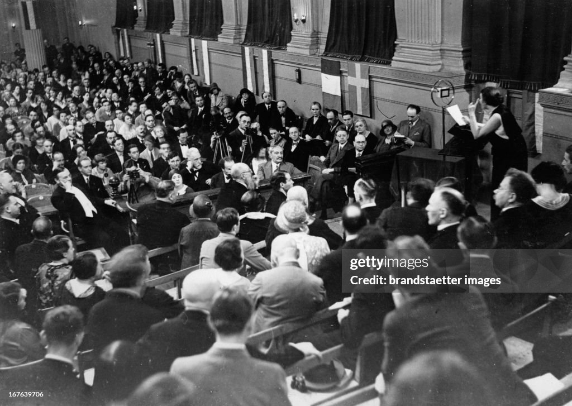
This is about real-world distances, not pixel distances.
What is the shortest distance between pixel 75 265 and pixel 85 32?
52.5ft

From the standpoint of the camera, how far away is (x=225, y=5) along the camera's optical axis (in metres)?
13.5

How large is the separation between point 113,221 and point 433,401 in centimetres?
362

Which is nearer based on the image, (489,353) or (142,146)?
(489,353)

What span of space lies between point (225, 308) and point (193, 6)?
1224cm

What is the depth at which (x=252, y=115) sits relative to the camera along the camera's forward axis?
35.3 ft

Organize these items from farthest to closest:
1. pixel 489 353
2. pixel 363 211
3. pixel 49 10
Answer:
pixel 49 10
pixel 363 211
pixel 489 353

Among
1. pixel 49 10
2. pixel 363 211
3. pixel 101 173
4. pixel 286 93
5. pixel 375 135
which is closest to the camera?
pixel 363 211

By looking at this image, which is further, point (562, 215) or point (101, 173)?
point (101, 173)

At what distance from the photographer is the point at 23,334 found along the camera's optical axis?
12.8ft

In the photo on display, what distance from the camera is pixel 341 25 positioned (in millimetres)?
9742

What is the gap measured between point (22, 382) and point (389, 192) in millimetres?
3955

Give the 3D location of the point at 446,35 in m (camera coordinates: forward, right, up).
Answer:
(7.81, 2.00, 2.09)

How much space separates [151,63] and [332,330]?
12.0 metres

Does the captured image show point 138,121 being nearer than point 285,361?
No

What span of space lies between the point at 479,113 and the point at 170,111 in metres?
5.66

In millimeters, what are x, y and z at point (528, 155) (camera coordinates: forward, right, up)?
(6910, 2673, 523)

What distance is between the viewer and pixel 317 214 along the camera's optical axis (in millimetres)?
6797

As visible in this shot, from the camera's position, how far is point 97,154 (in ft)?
23.6

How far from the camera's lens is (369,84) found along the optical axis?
907cm

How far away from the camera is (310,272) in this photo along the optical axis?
13.3 feet

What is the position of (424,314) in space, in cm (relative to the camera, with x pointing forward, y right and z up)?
(377, 83, -67)

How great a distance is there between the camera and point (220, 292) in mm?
3449
